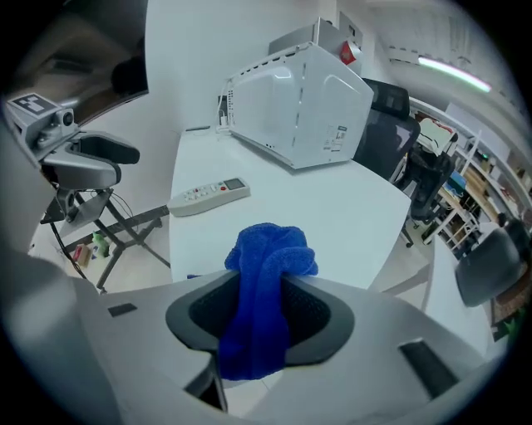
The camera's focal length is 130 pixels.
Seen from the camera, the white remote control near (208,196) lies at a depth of 17.6 cm.
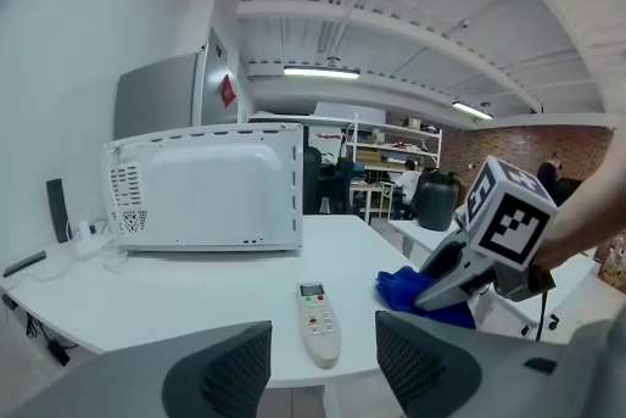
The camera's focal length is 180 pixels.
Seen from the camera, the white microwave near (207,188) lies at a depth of 28.7 cm.
